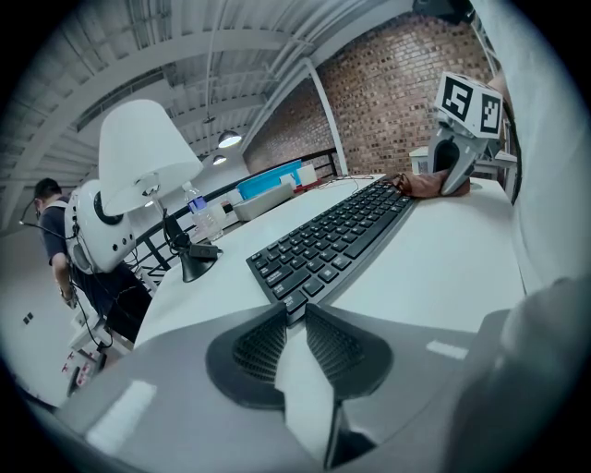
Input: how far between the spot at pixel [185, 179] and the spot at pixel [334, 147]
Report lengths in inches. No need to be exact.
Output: roughly 99in
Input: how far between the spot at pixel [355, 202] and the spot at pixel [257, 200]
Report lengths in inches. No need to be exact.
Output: roughly 14in
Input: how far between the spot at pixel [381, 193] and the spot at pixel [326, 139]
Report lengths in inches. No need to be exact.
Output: roughly 101in
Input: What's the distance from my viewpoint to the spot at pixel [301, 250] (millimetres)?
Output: roughly 170mm
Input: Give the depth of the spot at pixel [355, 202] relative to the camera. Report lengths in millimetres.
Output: roughly 238mm
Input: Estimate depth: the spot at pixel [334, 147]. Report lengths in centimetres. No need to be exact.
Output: roughly 211cm
